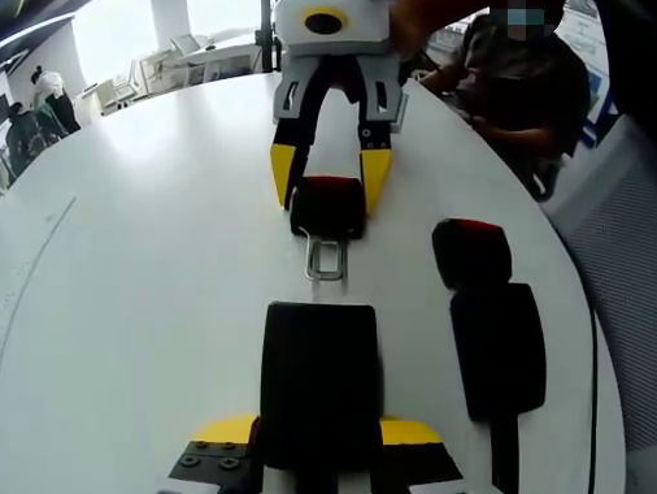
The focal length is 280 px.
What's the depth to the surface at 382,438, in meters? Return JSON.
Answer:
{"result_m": 0.078}
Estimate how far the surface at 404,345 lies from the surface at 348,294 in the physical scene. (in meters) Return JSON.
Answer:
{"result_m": 0.045}
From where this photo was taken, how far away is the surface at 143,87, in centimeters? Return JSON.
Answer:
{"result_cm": 275.4}
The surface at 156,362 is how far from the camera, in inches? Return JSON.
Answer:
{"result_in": 5.0}
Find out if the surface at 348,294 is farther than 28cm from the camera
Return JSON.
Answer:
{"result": false}
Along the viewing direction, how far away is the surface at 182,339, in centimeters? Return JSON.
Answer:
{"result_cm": 13.8}
